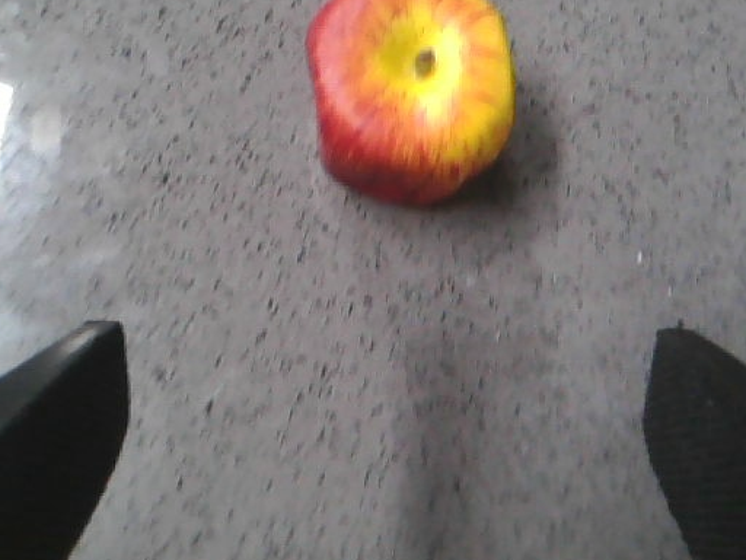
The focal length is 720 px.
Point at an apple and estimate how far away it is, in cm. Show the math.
Position in the image: (411, 63)
Edges: (315, 98), (514, 74)
Span in pixels = √((514 − 315)² + (98 − 74)²) = 200 px
Actual span ≈ 5.9 cm
Depth = focal length × actual span ÷ span in pixels = 720 × 5.9 ÷ 200 = 21.2 cm
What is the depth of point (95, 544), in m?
0.23
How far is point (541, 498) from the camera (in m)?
0.25
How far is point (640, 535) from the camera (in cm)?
24.8
